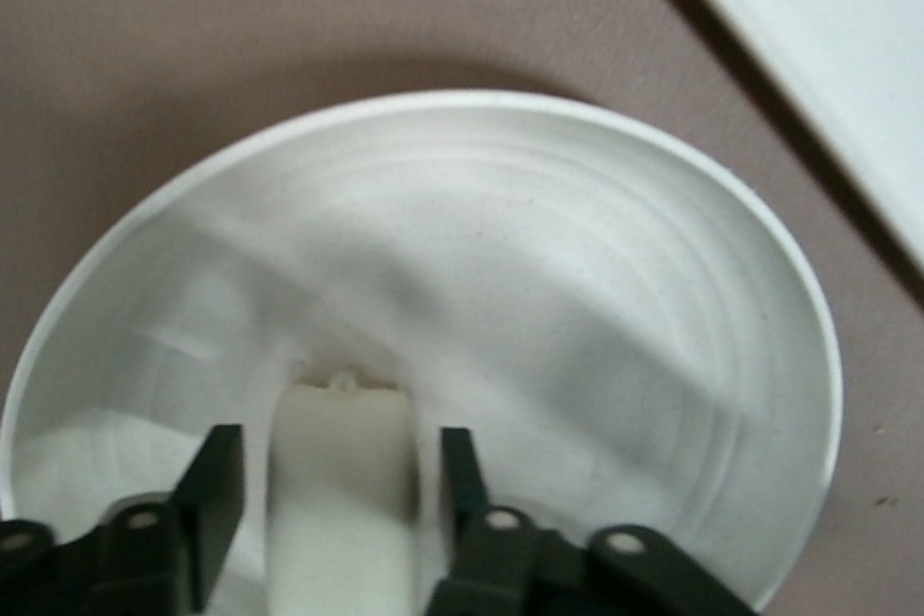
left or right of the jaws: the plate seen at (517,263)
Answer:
From what I can see, right.
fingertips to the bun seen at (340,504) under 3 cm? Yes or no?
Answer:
Yes
